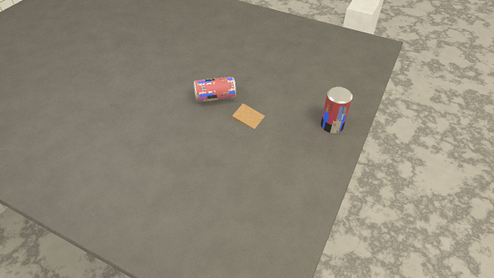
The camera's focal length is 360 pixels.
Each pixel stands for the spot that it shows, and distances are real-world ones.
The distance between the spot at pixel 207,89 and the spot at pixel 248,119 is 0.15 meters.
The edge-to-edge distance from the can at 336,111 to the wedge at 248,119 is 0.16 meters.
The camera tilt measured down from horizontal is 48°.
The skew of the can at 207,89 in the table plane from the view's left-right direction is 10°.
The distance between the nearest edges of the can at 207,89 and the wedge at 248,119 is 0.03 meters.
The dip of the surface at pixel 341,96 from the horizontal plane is 0°.
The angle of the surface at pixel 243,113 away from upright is 78°.
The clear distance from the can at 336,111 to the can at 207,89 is 0.26 meters.
